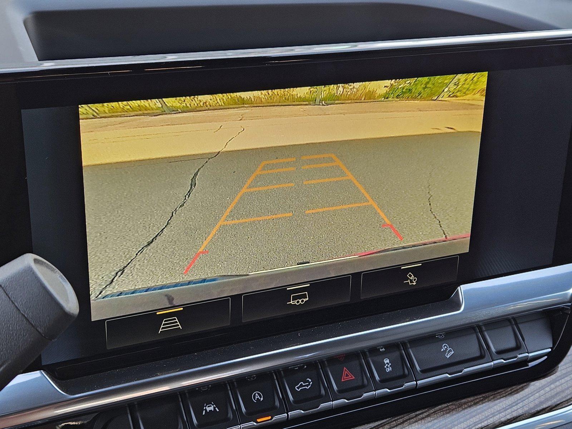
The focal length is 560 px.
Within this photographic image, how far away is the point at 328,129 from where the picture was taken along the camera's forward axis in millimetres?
404

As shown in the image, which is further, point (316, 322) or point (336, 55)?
point (316, 322)

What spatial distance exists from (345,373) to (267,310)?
3.8 inches

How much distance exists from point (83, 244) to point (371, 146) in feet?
0.72

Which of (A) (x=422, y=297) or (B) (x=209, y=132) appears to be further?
(A) (x=422, y=297)

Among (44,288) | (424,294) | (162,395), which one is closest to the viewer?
(44,288)

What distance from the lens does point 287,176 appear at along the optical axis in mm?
403

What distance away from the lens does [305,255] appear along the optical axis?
17.1 inches

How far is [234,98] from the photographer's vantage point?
0.37 metres

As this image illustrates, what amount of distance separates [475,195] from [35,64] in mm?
357

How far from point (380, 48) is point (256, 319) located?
23cm

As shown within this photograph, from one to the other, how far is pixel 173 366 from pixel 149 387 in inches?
0.9

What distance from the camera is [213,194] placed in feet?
1.29

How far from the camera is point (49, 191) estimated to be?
35 centimetres

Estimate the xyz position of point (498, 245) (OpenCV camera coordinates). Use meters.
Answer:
(0.20, 0.03, 0.52)

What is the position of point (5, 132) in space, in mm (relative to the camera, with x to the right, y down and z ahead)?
(-168, -49, 333)

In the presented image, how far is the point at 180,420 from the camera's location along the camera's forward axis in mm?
433

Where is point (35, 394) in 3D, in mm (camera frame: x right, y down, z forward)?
(-175, 126, 388)

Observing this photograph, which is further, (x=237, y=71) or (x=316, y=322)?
(x=316, y=322)

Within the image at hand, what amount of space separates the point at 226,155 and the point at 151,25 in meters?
0.23

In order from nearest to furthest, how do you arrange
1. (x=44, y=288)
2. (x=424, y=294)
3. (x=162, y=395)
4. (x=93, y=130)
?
(x=44, y=288), (x=93, y=130), (x=162, y=395), (x=424, y=294)

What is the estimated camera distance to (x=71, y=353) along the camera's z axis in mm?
397

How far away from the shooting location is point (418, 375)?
19.6 inches
